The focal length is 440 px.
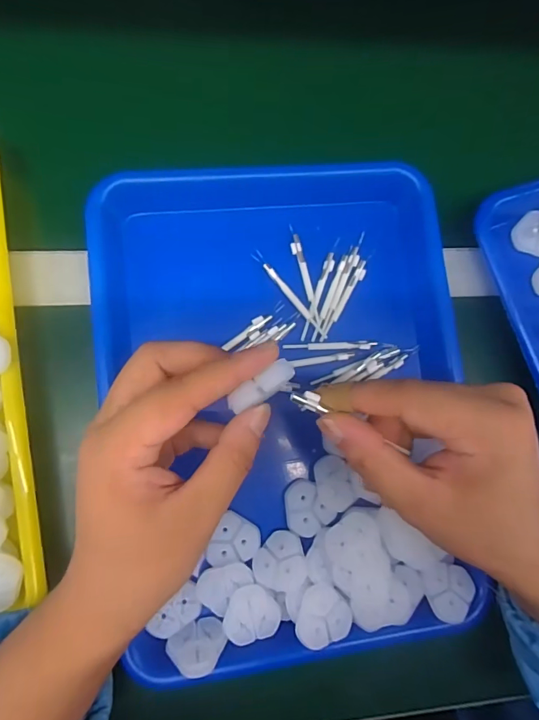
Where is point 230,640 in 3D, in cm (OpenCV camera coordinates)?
(-2.5, 17.9, 27.9)

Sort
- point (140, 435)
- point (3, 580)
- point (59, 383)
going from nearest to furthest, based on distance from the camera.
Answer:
point (140, 435) → point (3, 580) → point (59, 383)

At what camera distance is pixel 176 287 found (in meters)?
0.326

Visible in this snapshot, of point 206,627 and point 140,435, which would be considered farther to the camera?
point 206,627

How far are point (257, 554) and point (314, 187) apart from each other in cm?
26.8

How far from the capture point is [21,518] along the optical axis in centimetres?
27.0

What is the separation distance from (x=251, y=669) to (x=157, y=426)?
0.186 m

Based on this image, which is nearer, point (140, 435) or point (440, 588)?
point (140, 435)

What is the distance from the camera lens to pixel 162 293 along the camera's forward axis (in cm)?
32.2

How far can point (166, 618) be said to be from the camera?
0.281 metres

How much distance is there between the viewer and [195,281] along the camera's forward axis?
1.084ft

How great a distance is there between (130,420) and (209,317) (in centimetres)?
15.5

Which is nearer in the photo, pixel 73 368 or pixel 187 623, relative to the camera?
pixel 187 623

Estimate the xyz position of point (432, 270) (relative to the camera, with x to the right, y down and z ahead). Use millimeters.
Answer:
(121, -66, 324)

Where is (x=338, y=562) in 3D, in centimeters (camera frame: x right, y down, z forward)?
(4.5, 13.2, 28.7)

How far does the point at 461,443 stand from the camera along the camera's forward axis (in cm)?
19.5

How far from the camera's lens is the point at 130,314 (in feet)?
1.025

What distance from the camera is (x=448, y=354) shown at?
315mm

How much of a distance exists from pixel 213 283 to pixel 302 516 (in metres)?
0.182

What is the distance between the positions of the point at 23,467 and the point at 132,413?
12.5cm

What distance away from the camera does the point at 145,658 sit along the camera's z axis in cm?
26.7

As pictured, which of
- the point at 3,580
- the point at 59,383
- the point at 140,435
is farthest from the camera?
the point at 59,383

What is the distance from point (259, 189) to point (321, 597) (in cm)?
28.6
